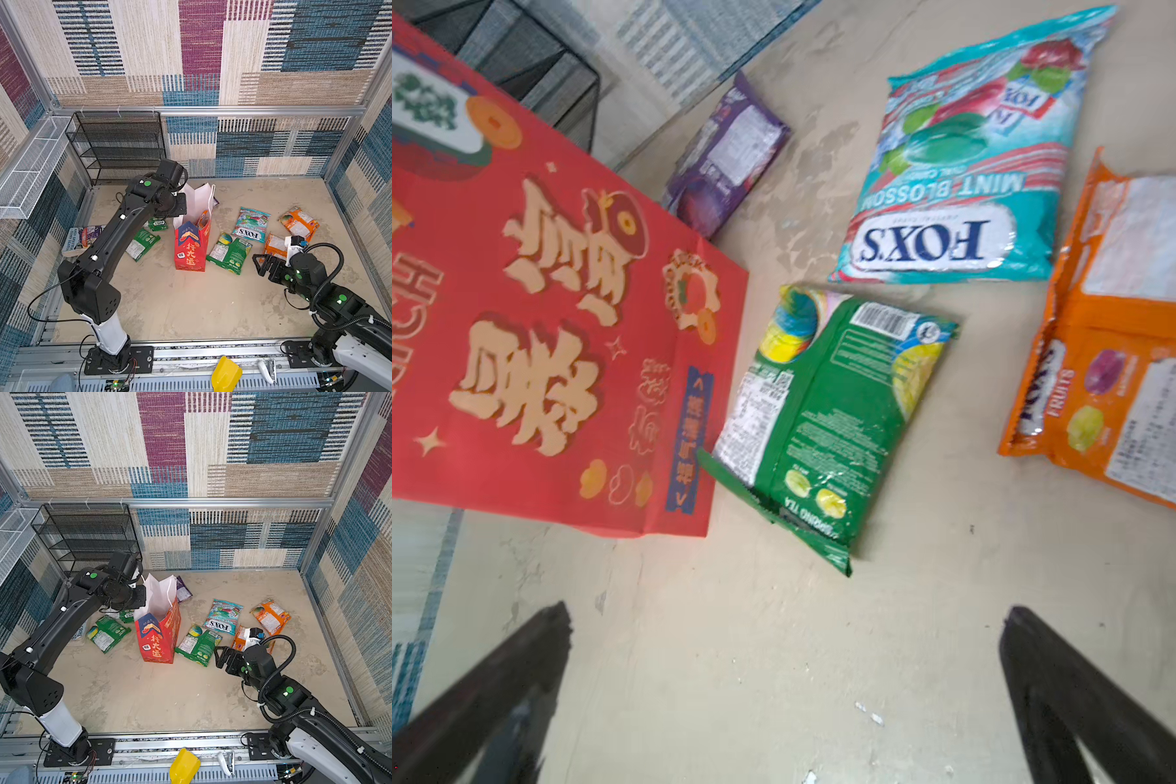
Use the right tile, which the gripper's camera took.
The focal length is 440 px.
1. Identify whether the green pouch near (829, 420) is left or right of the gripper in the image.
Hmm, right.
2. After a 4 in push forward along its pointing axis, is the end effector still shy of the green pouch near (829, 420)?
yep
